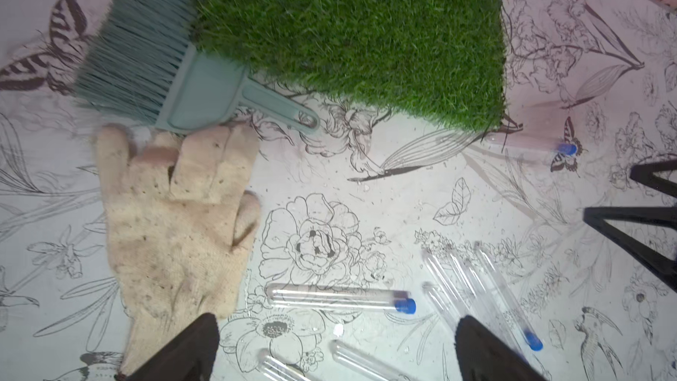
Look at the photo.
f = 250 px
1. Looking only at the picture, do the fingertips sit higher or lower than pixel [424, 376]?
Higher.
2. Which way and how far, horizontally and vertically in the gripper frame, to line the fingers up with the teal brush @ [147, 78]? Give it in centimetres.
Left 16.3 cm / up 7.0 cm.
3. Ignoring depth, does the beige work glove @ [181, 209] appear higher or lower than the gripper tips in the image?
Higher.
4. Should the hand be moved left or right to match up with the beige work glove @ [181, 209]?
Left.
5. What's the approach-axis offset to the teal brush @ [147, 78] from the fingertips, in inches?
6.5 in.
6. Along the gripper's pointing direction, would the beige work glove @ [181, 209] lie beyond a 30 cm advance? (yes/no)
No.
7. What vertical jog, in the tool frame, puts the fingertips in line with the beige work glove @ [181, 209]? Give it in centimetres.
Down 2.4 cm.
